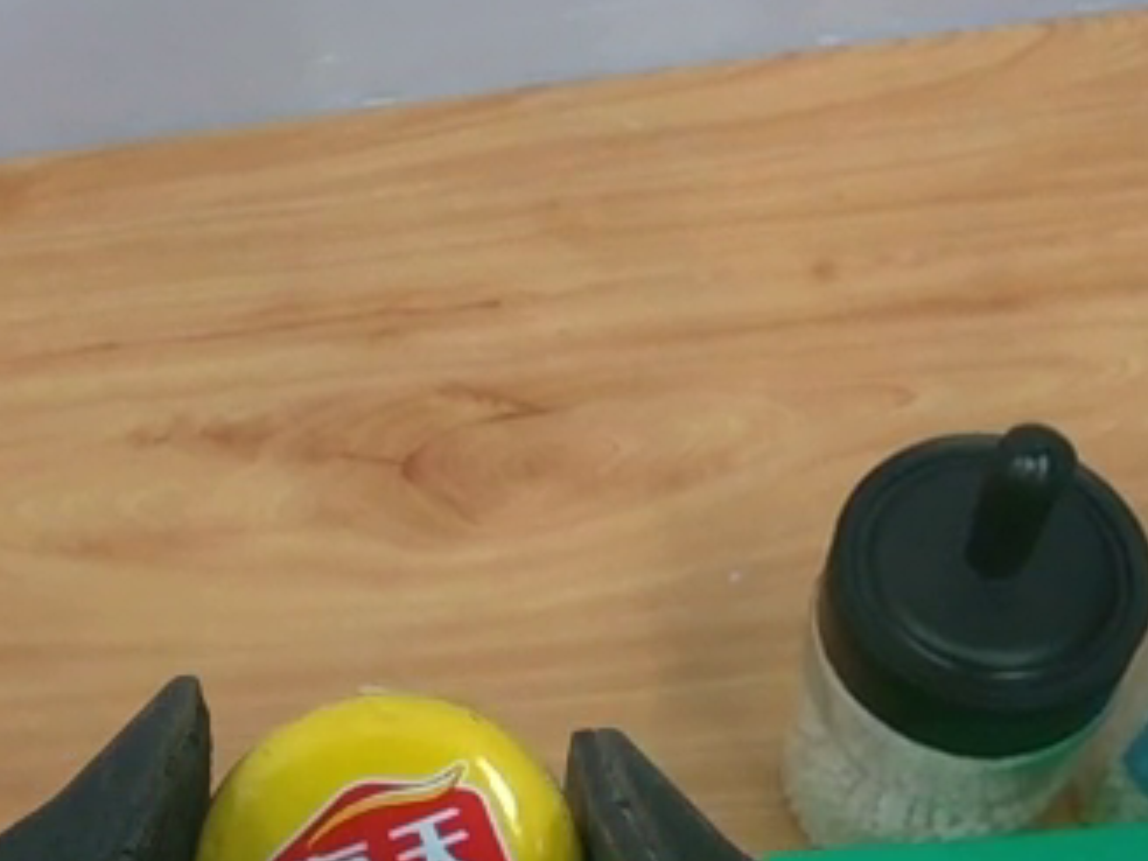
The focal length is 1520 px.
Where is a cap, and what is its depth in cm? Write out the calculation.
Pixel: (988, 586)
Opposite edges: (841, 514), (1129, 658)
Size in the image = √((1129 - 841)² + (658 - 514)²) = 322 px
Physical size ≈ 5.9 cm
Distance = focal length · physical size / size in the image = 1520 · 5.9 / 322 = 27.9 cm
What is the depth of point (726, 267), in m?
0.48
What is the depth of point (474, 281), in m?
0.49
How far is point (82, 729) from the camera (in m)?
0.42
